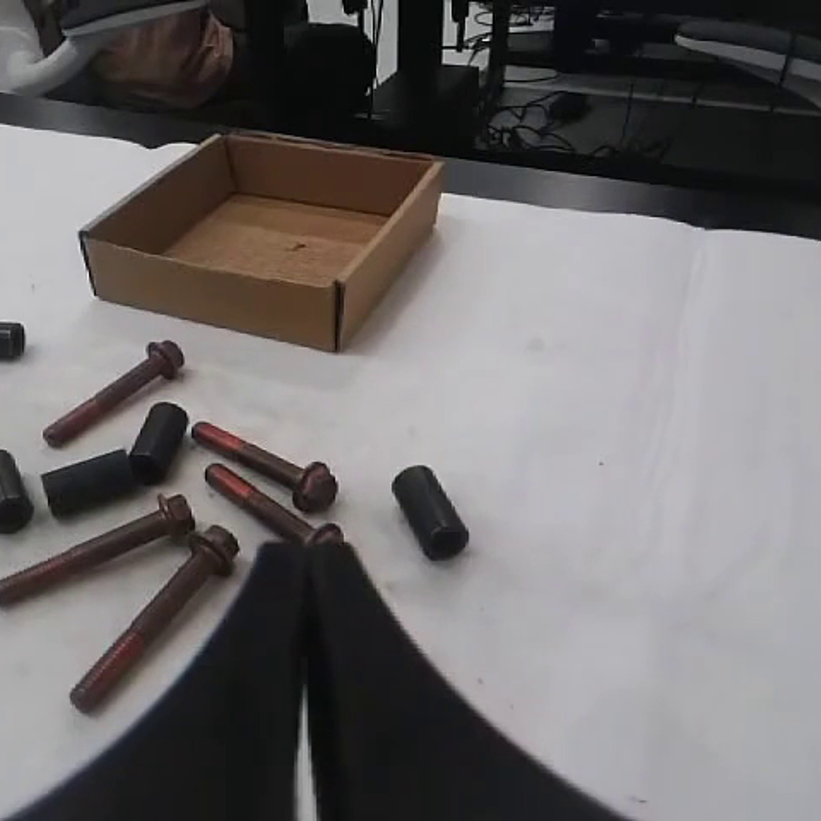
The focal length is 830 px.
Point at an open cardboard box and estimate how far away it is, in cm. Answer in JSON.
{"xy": [269, 236], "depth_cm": 51.5}
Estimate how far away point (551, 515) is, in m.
0.322
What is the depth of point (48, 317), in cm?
45.2
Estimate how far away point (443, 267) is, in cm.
47.8
